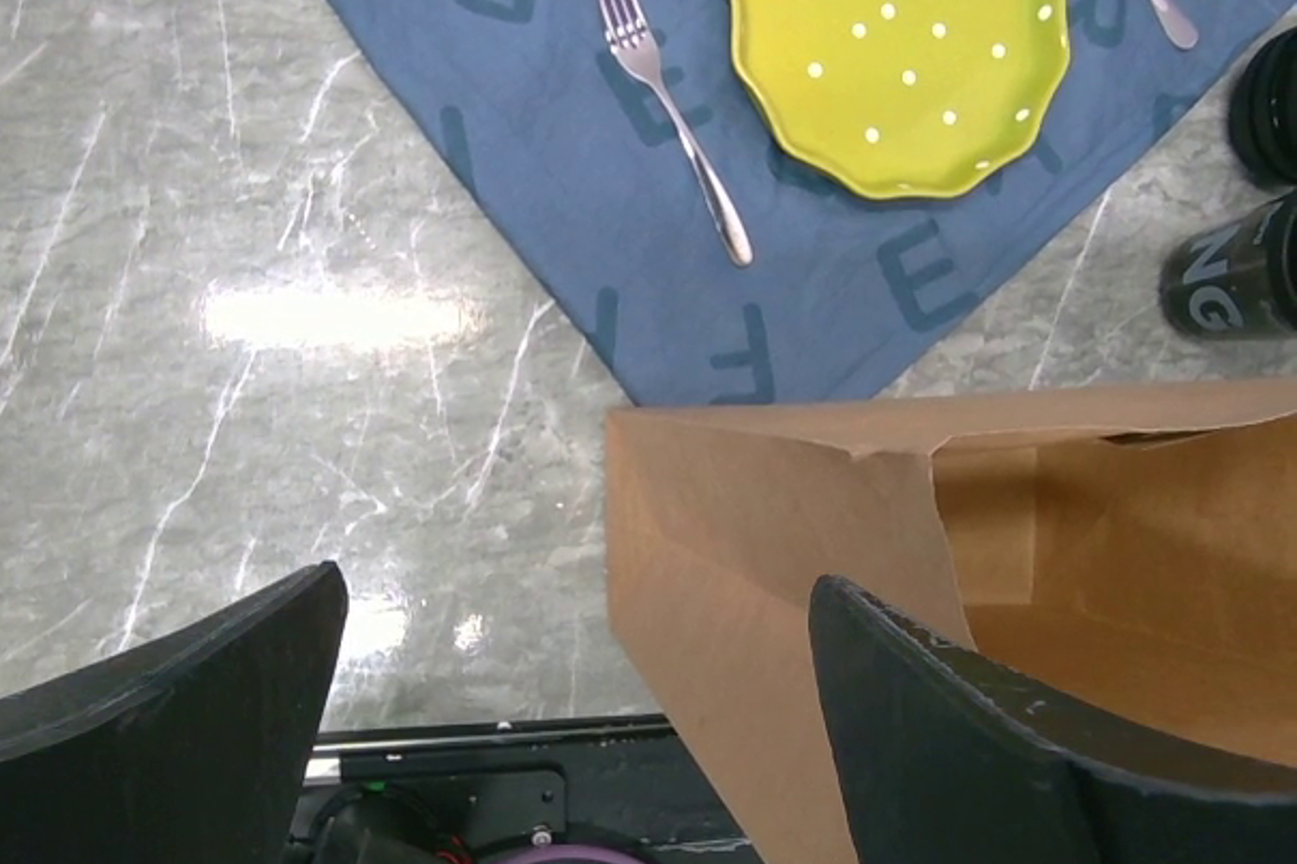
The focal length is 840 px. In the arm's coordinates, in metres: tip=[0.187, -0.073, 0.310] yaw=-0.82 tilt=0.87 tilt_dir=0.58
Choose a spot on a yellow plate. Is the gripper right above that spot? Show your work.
Yellow plate: at (903, 82)
Spot straight below the gripper: (491, 507)
Gap right in the image ≈ 0.222 m
Gap up in the image ≈ 0.236 m
Image right, in the arm's axes = (cos(yaw), sin(yaw)) = (cos(-0.82), sin(-0.82)) = (0.682, -0.731)
Image up, in the arm's axes = (-sin(yaw), cos(yaw)) = (0.731, 0.682)
Move = gap right * image right + gap up * image up = 0.222 * (0.682, -0.731) + 0.236 * (0.731, 0.682) = (0.324, -0.001) m
Target = tip + move = (0.187, -0.073) + (0.324, -0.001) = (0.511, -0.074) m
Distance to move = sqrt(0.324^2 + (-0.001)^2) = 0.324 m
Lined up (within 0.02 m)? 0.324 >= 0.02, so no
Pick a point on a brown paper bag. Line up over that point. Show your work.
Brown paper bag: at (1098, 537)
Spot straight below the gripper: (491, 507)
Gap right in the image ≈ 0.311 m
Gap up in the image ≈ -0.011 m
Image right, in the arm's axes = (cos(yaw), sin(yaw)) = (cos(-0.82), sin(-0.82)) = (0.682, -0.731)
Image up, in the arm's axes = (-sin(yaw), cos(yaw)) = (0.731, 0.682)
Move = gap right * image right + gap up * image up = 0.311 * (0.682, -0.731) + (-0.011) * (0.731, 0.682) = (0.204, -0.235) m
Target = tip + move = (0.187, -0.073) + (0.204, -0.235) = (0.391, -0.308) m
Distance to move = sqrt(0.204^2 + (-0.235)^2) = 0.311 m
Lined up before moving (within 0.02 m)? 0.311 >= 0.02, so no
